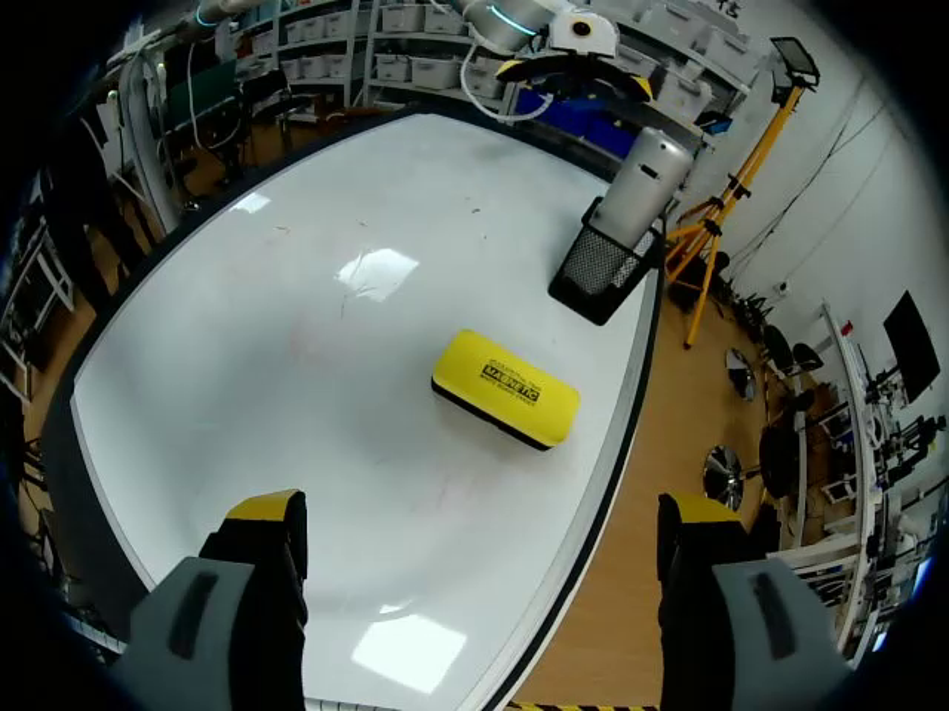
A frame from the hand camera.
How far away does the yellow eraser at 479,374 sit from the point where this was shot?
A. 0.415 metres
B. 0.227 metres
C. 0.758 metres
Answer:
B
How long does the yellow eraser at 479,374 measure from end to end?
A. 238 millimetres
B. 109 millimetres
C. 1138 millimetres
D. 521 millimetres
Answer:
B
